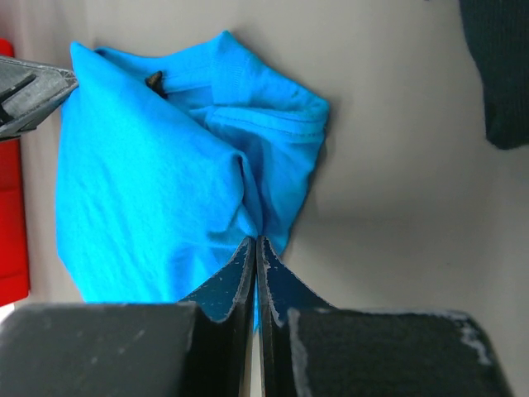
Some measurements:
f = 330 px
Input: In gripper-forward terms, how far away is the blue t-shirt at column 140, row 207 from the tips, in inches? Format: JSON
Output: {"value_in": 1.9}
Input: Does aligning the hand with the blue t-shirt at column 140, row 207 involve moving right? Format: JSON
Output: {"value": false}
